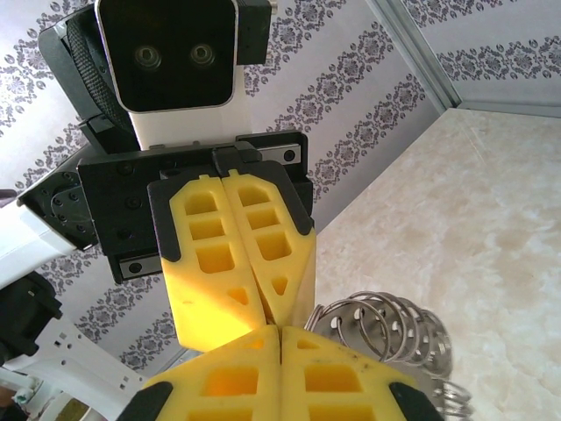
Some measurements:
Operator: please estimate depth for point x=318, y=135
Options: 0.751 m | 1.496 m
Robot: 0.751 m
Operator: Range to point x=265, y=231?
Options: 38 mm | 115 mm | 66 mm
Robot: 115 mm
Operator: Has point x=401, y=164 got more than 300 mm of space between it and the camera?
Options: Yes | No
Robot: Yes
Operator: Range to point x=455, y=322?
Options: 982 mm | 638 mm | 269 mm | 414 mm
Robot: 414 mm
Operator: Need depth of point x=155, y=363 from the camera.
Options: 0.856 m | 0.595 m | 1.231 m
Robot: 0.856 m
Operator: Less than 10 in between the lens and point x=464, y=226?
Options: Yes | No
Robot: No
